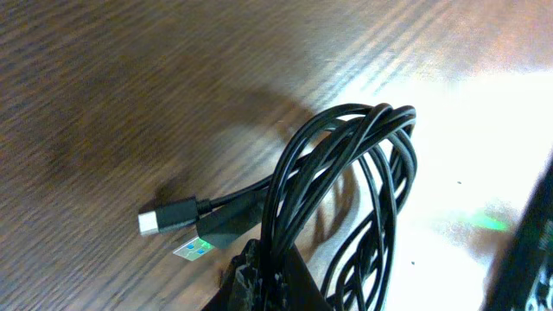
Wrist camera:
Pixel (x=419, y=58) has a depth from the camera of 7.9 inches.
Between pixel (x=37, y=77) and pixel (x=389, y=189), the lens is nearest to pixel (x=37, y=77).
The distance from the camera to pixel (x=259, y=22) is 5.1 inches.
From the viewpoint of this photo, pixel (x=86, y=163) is 3.8 inches away.
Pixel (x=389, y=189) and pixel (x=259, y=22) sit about 4.3 inches from each other.
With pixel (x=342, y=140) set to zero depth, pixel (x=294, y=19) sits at 1.3 inches.
